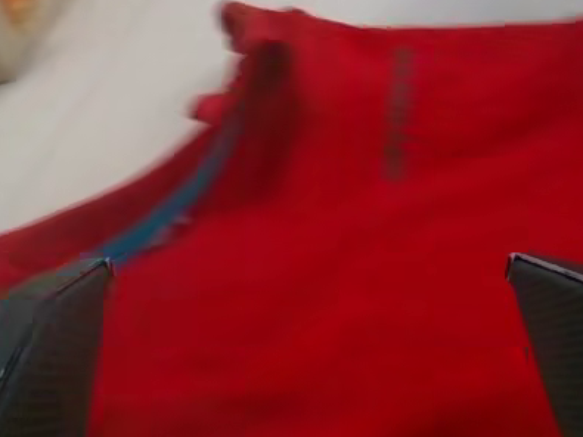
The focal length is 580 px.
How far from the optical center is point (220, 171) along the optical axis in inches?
9.73

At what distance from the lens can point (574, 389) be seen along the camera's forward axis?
85 millimetres

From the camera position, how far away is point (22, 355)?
6.3 cm

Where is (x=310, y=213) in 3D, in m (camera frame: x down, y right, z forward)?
(-0.002, 0.007, 0.221)

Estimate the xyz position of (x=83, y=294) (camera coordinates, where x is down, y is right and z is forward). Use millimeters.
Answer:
(11, -31, 85)

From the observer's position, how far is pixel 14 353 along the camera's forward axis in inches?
2.46

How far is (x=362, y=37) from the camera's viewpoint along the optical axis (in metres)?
0.312

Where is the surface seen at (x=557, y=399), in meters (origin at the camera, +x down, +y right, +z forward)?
(0.027, 0.040, 0.090)

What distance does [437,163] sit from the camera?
0.230 meters

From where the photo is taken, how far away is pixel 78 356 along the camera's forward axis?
0.080m

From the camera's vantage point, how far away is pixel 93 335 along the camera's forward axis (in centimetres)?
8.9

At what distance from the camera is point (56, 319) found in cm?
7.3
